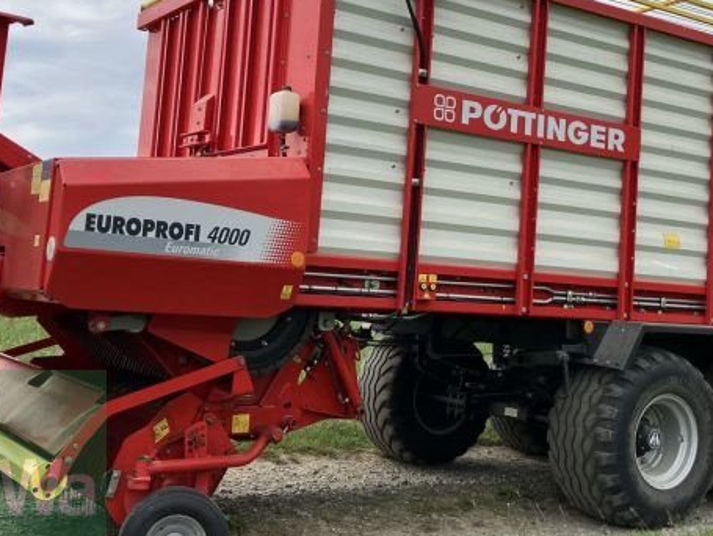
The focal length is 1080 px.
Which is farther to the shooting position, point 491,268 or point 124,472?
point 491,268

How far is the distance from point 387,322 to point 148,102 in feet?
7.48

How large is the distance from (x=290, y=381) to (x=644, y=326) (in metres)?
2.22

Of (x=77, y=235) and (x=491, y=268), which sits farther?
(x=491, y=268)

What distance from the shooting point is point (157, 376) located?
574 centimetres

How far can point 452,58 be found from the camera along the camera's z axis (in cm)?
590

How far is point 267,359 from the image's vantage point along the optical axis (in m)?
5.58

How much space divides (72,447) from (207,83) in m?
2.40

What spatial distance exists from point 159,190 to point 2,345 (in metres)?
7.82

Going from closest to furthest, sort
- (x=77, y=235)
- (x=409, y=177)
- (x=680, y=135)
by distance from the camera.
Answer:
(x=77, y=235) → (x=409, y=177) → (x=680, y=135)

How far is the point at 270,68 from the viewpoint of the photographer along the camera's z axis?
5.75m

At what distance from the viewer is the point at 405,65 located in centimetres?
571

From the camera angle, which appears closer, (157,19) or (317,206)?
(317,206)

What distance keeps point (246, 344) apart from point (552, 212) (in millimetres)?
1989

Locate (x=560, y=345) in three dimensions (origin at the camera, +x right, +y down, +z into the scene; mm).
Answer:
(1249, 476, 6599)

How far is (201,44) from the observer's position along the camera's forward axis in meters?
6.59

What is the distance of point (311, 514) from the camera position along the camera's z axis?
6599 mm

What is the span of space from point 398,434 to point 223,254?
135 inches

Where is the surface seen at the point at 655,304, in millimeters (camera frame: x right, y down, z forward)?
(1899, 237, 6765)

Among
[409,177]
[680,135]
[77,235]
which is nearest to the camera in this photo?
[77,235]

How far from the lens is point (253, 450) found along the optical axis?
534 centimetres

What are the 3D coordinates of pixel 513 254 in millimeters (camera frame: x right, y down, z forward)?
(896, -75, 6150)

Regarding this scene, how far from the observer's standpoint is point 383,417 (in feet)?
26.6
